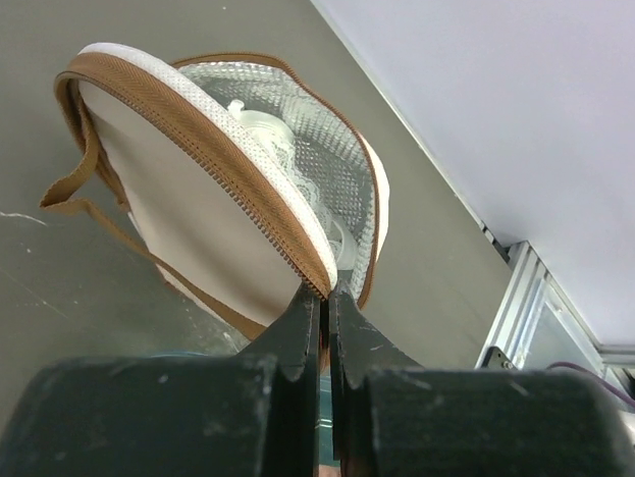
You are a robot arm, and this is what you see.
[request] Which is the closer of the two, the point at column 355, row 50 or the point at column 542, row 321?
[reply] point at column 355, row 50
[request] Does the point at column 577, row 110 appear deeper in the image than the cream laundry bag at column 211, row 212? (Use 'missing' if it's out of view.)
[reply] Yes
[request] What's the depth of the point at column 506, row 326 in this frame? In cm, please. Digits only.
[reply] 62
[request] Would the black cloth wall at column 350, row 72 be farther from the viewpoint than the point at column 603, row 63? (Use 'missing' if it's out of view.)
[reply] missing
